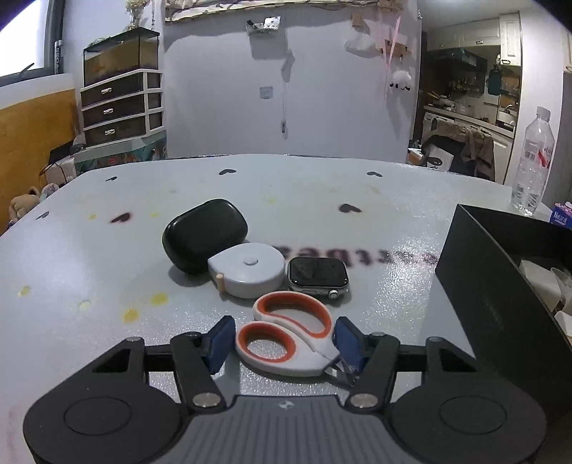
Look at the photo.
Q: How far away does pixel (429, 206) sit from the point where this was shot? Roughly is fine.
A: 0.33m
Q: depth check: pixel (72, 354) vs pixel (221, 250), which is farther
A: pixel (221, 250)
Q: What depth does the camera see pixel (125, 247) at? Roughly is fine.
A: 0.24m
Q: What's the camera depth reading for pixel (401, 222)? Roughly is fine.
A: 0.29m
